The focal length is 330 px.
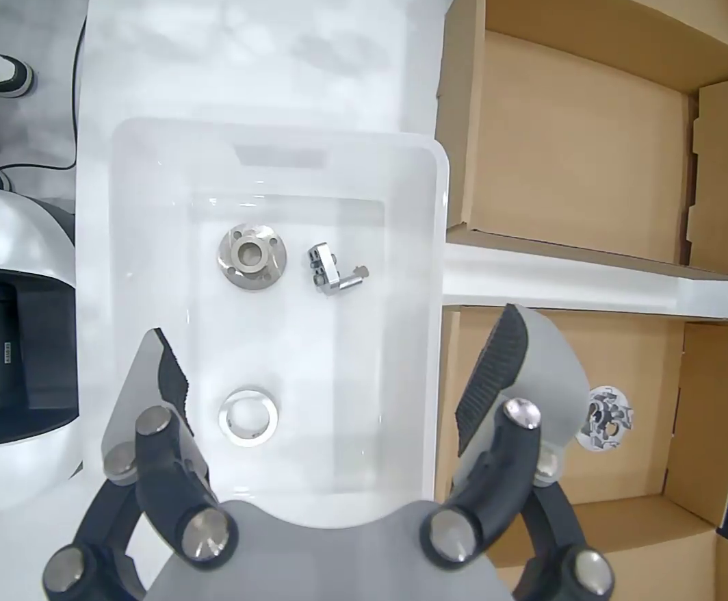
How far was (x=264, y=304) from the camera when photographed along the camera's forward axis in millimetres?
285

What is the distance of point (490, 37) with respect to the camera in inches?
11.97

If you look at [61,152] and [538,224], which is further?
[61,152]

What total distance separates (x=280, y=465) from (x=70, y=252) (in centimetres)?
54.0

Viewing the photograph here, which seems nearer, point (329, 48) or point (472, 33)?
point (472, 33)

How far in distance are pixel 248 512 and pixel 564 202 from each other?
15.07 inches

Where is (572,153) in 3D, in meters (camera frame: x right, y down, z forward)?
(0.216, -0.151, 0.338)

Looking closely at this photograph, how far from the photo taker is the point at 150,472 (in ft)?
0.22

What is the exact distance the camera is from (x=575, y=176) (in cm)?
33.9

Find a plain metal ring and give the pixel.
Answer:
(249, 415)

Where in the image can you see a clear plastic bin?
(440, 207)

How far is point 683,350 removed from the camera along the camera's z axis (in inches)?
14.10

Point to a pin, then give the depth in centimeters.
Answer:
[332, 271], 28.0 centimeters

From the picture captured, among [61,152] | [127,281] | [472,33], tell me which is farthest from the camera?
[61,152]

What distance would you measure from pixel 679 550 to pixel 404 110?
19.60 inches

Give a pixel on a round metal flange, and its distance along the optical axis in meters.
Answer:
[252,257], 0.271 meters

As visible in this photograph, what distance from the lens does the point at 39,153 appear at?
2.457 ft

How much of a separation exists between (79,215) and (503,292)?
38.7 cm

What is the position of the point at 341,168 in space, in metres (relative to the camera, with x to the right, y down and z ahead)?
(-0.019, -0.097, 0.242)

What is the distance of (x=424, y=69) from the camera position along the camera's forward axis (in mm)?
298

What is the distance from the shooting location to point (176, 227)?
261 millimetres
